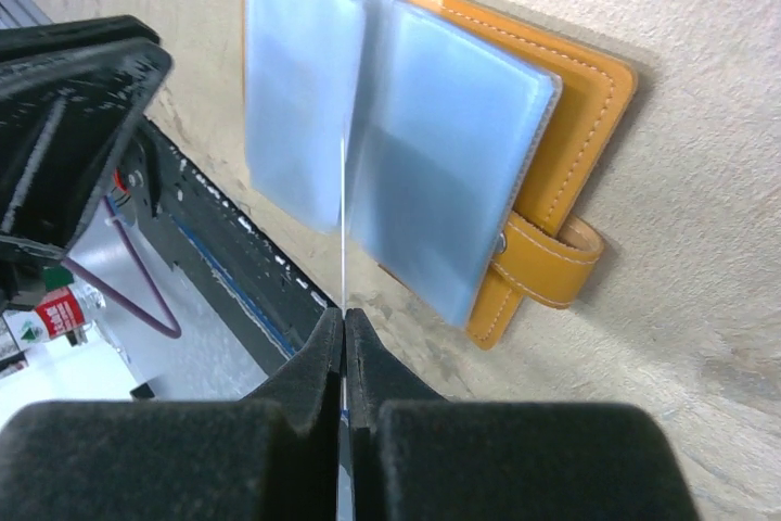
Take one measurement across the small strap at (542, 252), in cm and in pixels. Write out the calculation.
True size ≈ 2.5 cm
Edge pixels: (504, 233), (588, 275)
Size in pixels = √((588 - 504)² + (275 - 233)²) = 94 px
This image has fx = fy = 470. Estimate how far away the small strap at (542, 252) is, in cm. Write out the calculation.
Distance from the camera = focal length · true size / size in pixels = 470 · 2.5 / 94 = 12.5 cm
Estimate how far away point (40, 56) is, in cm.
14.1
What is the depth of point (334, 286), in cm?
24.3
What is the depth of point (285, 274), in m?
0.27
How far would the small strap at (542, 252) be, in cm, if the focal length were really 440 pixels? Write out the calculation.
Distance from the camera = focal length · true size / size in pixels = 440 · 2.5 / 94 = 11.7 cm
